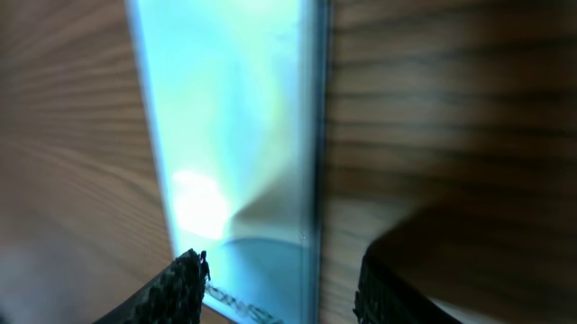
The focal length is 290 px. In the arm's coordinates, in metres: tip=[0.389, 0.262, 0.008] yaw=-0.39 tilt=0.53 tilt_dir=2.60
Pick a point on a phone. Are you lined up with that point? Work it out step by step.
Phone: at (231, 53)
Spot straight below the gripper: (303, 246)
Error right in the image ≈ -0.028 m
Error up in the image ≈ 0.066 m
Image right, in the arm's axes = (cos(yaw), sin(yaw)) = (cos(-0.39), sin(-0.39)) = (0.925, -0.380)
Image up, in the arm's axes = (-sin(yaw), cos(yaw)) = (0.380, 0.925)
Move = error right × image right + error up × image up = -0.028 × (0.925, -0.380) + 0.066 × (0.380, 0.925) = (-0.001, 0.072) m
Target = tip + move = (0.389, 0.262) + (-0.001, 0.072) = (0.388, 0.334) m
Distance to move = √((-0.001)² + 0.072²) = 0.072 m
Lined up (within 0.02 m)? 0.072 ≥ 0.02, so no
